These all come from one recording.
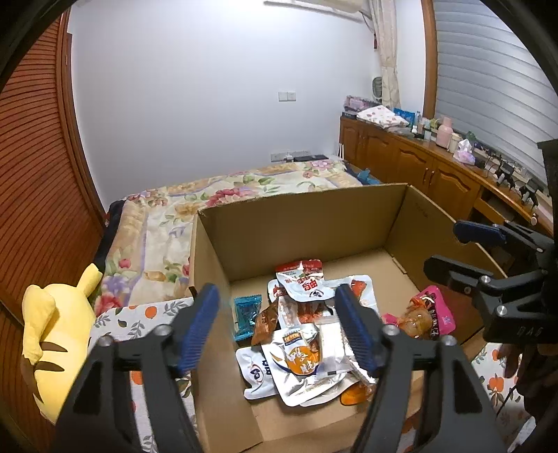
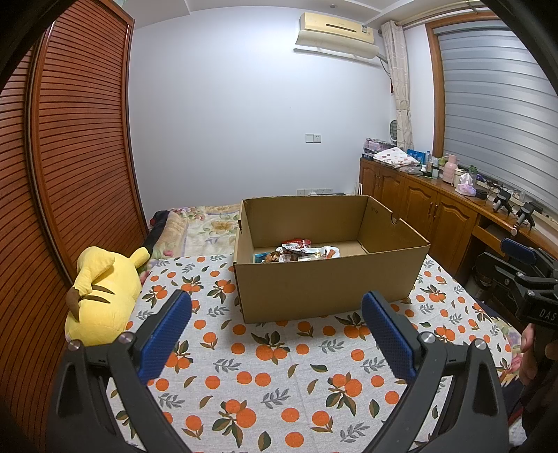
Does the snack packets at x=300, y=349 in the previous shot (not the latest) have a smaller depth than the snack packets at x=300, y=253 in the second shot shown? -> yes
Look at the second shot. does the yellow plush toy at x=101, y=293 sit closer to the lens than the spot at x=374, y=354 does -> no
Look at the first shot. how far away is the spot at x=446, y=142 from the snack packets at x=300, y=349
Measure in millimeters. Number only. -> 1702
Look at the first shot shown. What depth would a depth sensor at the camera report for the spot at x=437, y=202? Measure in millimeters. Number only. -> 1128
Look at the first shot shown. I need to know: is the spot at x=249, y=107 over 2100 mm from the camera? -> no
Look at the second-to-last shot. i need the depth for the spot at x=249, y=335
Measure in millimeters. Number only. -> 216
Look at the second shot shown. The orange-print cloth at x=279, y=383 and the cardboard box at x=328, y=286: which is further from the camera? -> cardboard box
